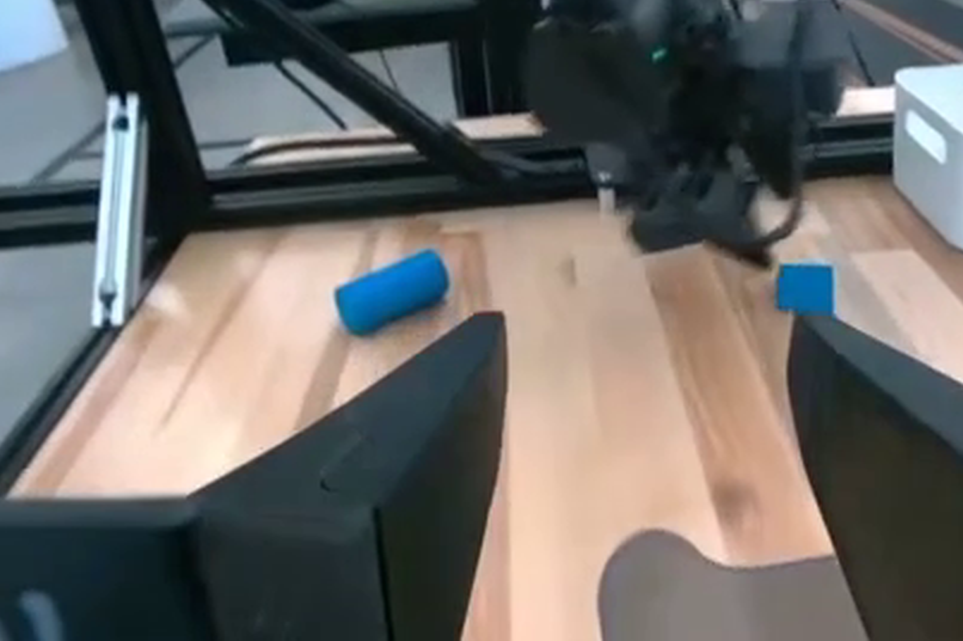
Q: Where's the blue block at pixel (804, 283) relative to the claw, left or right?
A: right
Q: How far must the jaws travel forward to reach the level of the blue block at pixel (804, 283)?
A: approximately 0.311 meters
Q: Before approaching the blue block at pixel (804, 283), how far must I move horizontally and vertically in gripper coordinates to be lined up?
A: right 0.119 meters, down 0.139 meters
